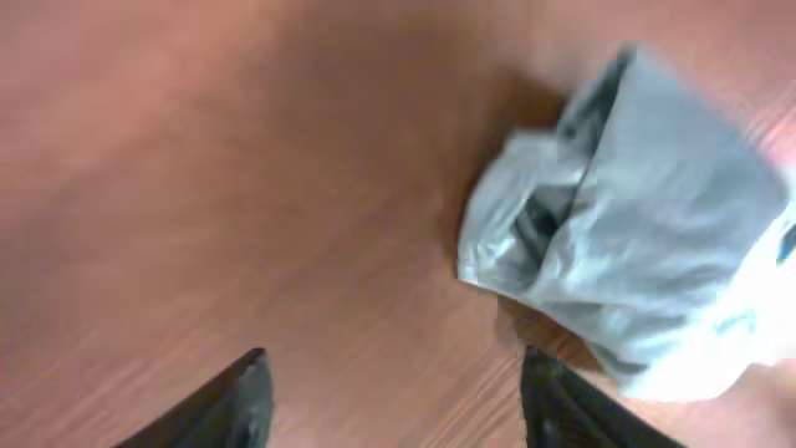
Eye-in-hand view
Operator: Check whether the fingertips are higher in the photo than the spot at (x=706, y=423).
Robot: Yes.
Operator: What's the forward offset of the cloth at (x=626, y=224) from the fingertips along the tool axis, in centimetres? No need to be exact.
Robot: 12cm along the approach axis.
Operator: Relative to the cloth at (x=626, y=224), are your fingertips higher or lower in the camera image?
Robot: The fingertips are lower in the camera image.
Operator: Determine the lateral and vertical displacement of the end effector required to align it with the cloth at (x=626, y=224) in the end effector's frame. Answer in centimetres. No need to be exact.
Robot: It's 12cm to the right and 2cm down.
